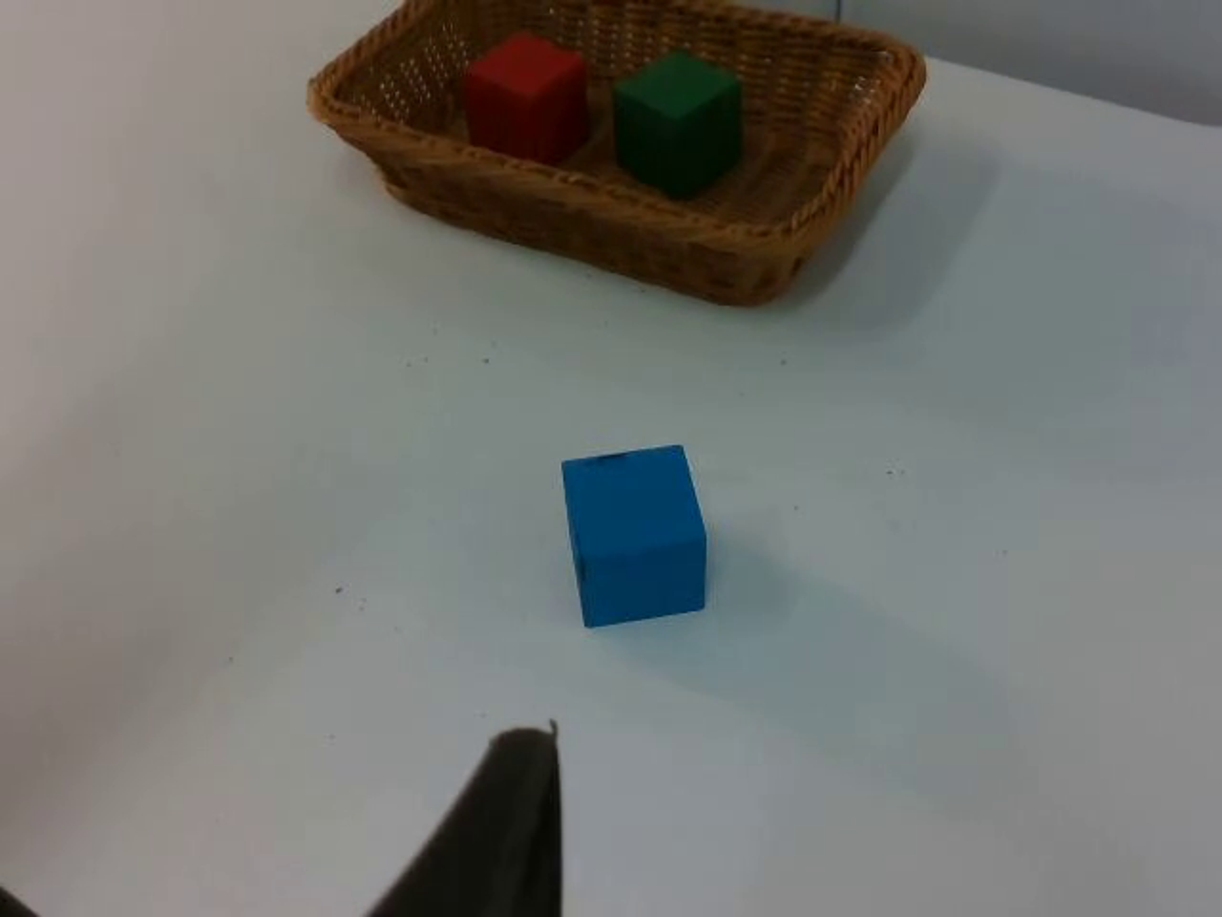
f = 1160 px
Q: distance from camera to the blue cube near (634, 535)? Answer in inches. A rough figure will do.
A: The blue cube near (634, 535) lies at roughly 17 inches from the camera.
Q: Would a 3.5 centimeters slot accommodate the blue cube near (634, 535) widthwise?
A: nope
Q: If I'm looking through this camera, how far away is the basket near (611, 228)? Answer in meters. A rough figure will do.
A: The basket near (611, 228) has a depth from the camera of 0.57 meters.
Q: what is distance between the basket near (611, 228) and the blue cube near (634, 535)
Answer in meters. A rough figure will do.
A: The vector from the basket near (611, 228) to the blue cube near (634, 535) has a length of 0.20 meters.
